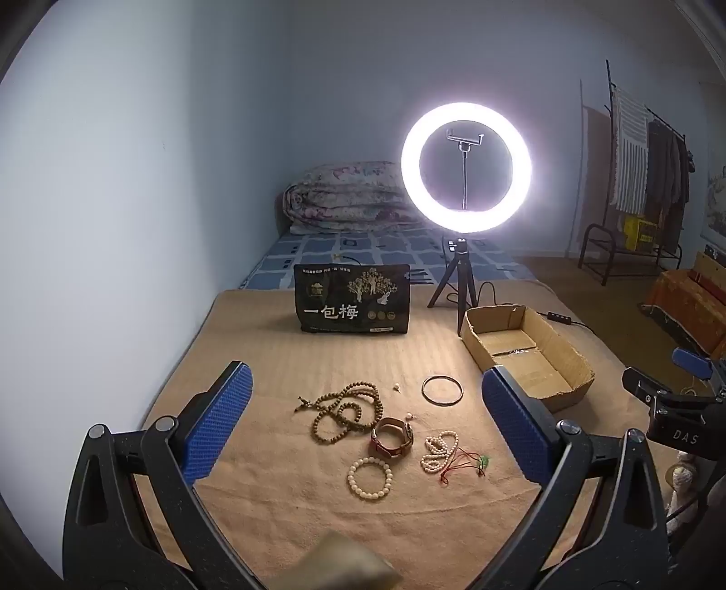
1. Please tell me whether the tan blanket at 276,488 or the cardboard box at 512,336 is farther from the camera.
the cardboard box
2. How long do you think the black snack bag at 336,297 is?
23.4 cm
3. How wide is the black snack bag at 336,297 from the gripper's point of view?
14.1 cm
